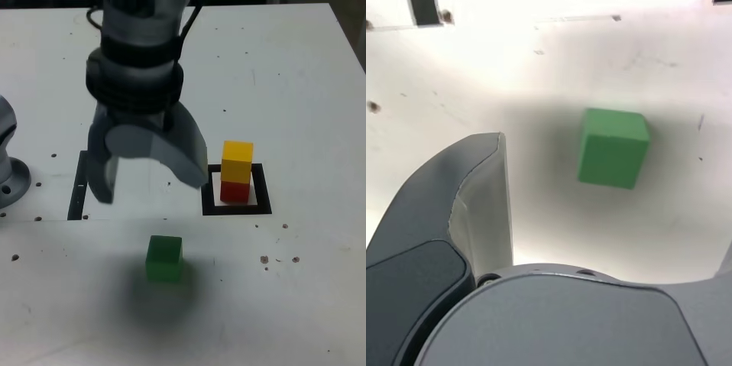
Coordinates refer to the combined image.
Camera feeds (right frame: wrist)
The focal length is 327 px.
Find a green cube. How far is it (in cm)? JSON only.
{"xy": [612, 146], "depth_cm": 20.8}
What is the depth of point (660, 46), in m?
0.206
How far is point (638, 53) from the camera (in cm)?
21.1
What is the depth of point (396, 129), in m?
0.285
